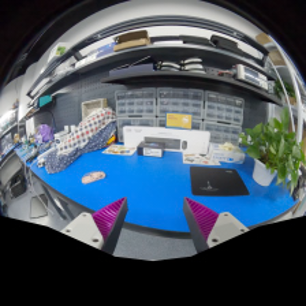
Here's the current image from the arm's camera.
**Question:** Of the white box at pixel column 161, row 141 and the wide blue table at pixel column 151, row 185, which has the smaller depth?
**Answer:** the wide blue table

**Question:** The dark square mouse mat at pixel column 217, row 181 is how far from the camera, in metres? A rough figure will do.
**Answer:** about 0.44 metres

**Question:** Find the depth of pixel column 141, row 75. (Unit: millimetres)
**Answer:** about 538 millimetres

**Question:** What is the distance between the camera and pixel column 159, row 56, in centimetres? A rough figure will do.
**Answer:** about 65 centimetres

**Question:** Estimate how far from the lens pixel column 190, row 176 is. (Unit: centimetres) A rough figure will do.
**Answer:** about 48 centimetres

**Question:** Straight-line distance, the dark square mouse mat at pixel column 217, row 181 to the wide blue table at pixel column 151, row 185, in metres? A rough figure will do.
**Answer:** about 0.28 metres

